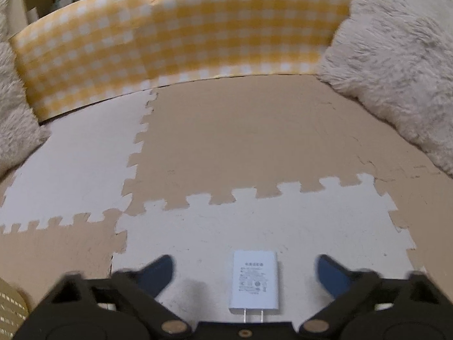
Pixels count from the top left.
(1) Not the length, the width: how wide is the white charger? A rough figure will do. Tell me briefly.
Solution: Best guess: 3cm.
(2) The white charger — depth? A rough figure will do. Tell me briefly.
Solution: Around 17cm.
(3) How far off is the white charger @ (254, 282) from the floor mat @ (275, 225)? A rough figure will do. Tell me briefly.
Solution: About 7cm.
